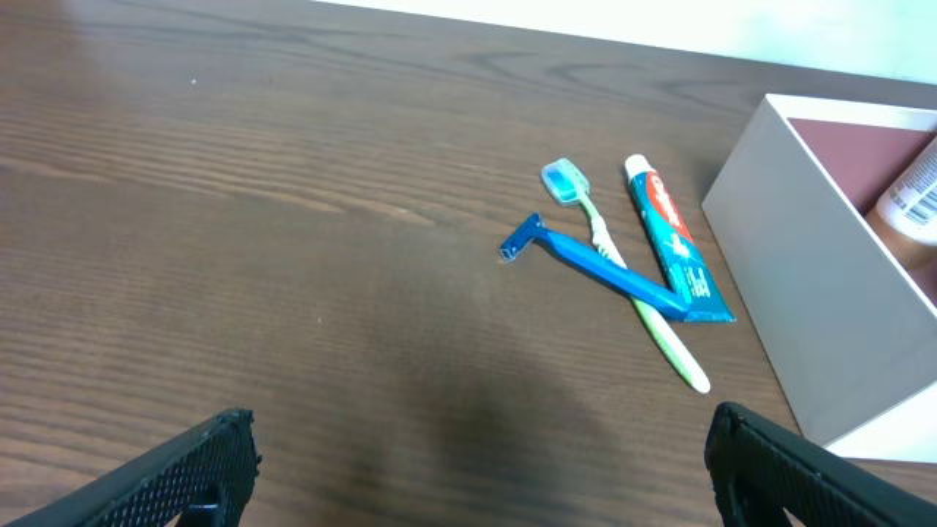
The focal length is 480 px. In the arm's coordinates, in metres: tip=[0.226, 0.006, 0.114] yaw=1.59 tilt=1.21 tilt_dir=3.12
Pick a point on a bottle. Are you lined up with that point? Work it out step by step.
Bottle: pixel (902, 217)
Where the gripper would land if it went straight down: below the picture
Error right in the picture ≈ 0.293 m
Error up in the picture ≈ 0.194 m
Picture right, in the arm's axes = (cos(yaw), sin(yaw)) = (cos(1.59), sin(1.59)) = (-0.019, 1.000)
Picture up, in the arm's axes = (-sin(yaw), cos(yaw)) = (-1.000, -0.019)
Move = error right × picture right + error up × picture up = 0.293 × (-0.019, 1.000) + 0.194 × (-1.000, -0.019) = (-0.200, 0.289) m
Target = tip + move = (0.226, 0.006) + (-0.200, 0.289) = (0.026, 0.295) m
Distance to move = √((-0.200)² + 0.289²) = 0.351 m
Lined up (within 0.02 m)? 0.351 ≥ 0.02, so no
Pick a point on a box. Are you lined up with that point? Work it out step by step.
Box: pixel (841, 308)
Where the gripper would land if it went straight down: below the picture
Error right in the picture ≈ 0.182 m
Error up in the picture ≈ 0.096 m
Picture right, in the arm's axes = (cos(yaw), sin(yaw)) = (cos(1.59), sin(1.59)) = (-0.019, 1.000)
Picture up, in the arm's axes = (-sin(yaw), cos(yaw)) = (-1.000, -0.019)
Move = error right × picture right + error up × picture up = 0.182 × (-0.019, 1.000) + 0.096 × (-1.000, -0.019) = (-0.099, 0.180) m
Target = tip + move = (0.226, 0.006) + (-0.099, 0.180) = (0.127, 0.186) m
Distance to move = √((-0.099)² + 0.180²) = 0.205 m
Lined up (within 0.02 m)? 0.205 ≥ 0.02, so no
